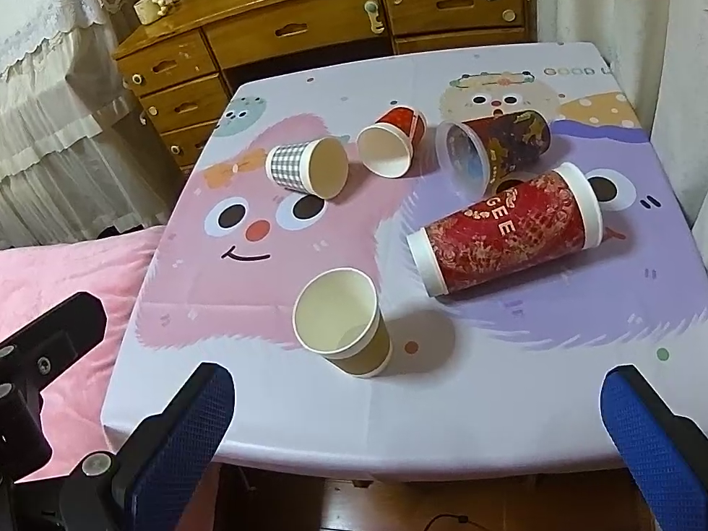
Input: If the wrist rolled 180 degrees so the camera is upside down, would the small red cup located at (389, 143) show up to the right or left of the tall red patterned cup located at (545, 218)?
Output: right
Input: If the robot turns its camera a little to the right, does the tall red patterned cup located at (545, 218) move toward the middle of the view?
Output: yes
